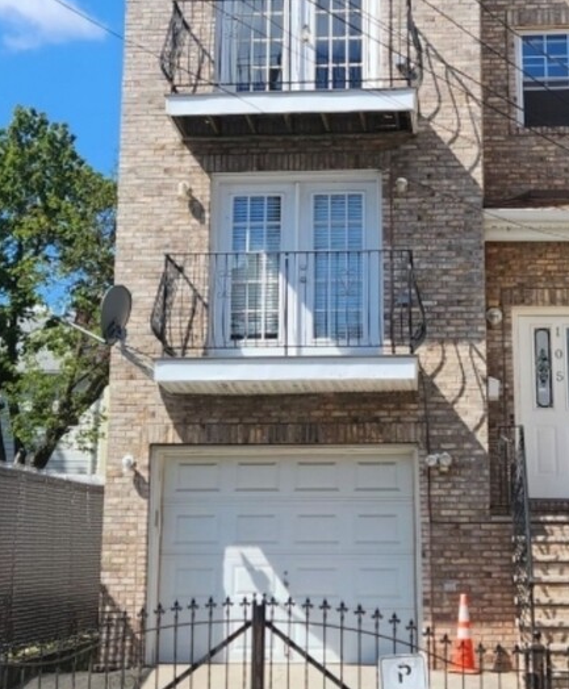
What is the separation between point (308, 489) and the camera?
528 inches

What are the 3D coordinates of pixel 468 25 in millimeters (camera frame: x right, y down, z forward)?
(2068, -3584, 13823)

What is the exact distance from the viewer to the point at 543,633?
11016mm

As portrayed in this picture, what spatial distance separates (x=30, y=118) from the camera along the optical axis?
26.7 metres

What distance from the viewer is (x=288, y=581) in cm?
1321

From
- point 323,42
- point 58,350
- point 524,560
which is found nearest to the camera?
point 524,560

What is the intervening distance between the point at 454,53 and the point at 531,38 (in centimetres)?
152

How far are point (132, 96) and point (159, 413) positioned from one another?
12.0 feet

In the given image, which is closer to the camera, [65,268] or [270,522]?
[270,522]

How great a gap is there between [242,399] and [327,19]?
176 inches

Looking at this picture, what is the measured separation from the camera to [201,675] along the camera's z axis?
1240 cm

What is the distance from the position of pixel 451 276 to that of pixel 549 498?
2.60 meters

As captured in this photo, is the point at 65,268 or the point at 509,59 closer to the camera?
the point at 509,59

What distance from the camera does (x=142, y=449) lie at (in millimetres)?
13344

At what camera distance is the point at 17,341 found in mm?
25911

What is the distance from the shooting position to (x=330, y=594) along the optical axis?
13093 millimetres

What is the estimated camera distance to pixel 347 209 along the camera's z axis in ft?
45.2

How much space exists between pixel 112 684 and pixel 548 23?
8913mm

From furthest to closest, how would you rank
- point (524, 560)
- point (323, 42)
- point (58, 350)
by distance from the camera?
point (58, 350)
point (323, 42)
point (524, 560)

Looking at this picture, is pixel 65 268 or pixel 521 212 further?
pixel 65 268

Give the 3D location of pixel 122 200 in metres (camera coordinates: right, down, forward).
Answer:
(-1.80, -1.61, 13.88)

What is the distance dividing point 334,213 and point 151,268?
2.11 meters

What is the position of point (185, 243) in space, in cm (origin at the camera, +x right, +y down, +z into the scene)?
(-109, -111, 1373)
